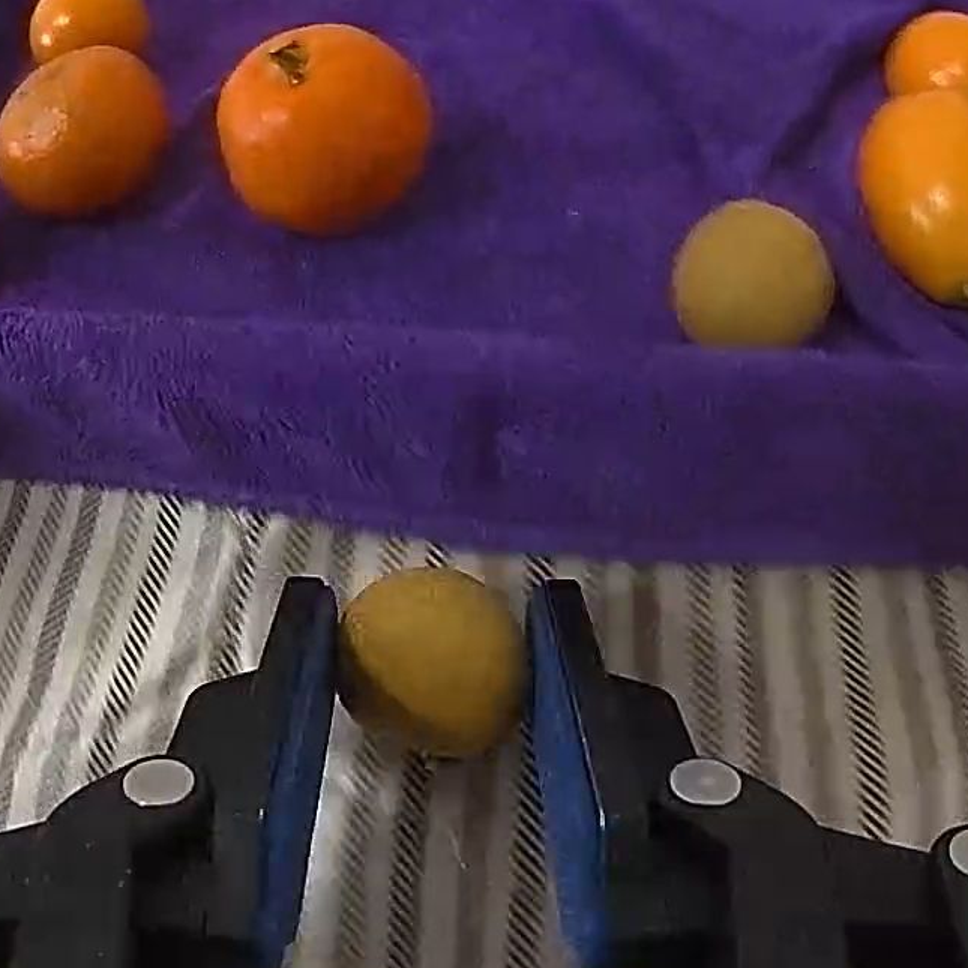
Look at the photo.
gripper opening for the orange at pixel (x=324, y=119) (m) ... 0.04
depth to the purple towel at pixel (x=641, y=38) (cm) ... 21
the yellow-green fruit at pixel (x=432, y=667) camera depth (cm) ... 11
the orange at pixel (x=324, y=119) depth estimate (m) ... 0.16
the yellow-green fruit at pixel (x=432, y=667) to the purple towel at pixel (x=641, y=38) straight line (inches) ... 7
